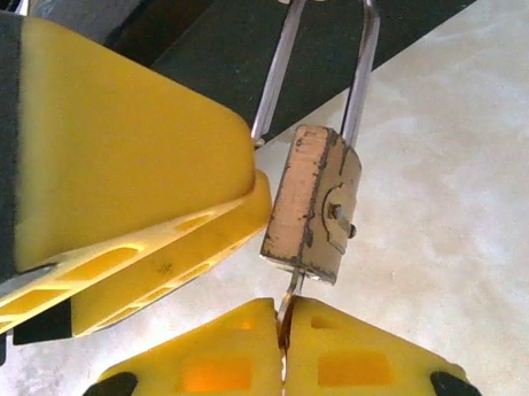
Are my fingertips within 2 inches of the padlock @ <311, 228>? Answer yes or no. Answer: yes
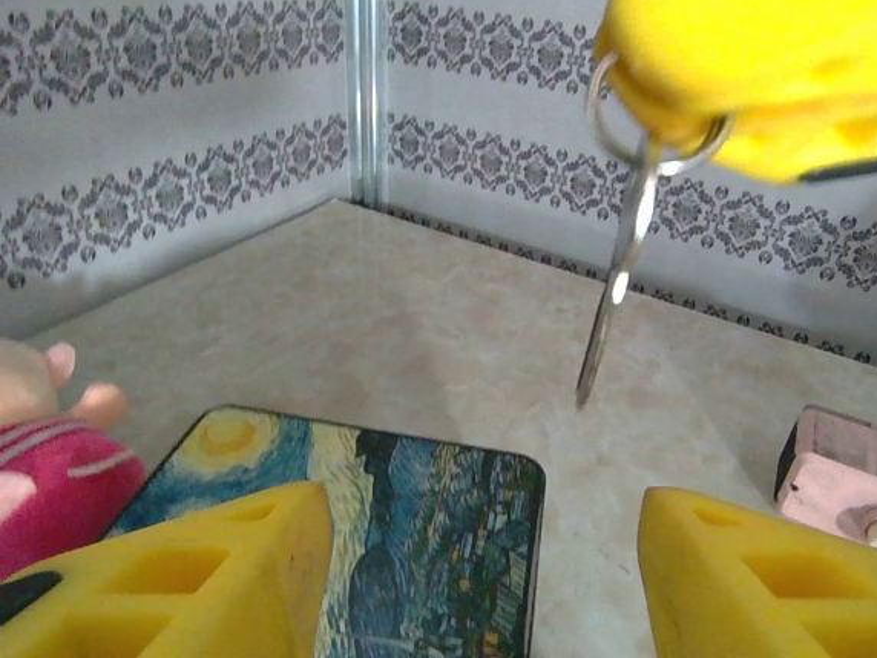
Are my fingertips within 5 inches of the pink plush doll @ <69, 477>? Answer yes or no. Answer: no
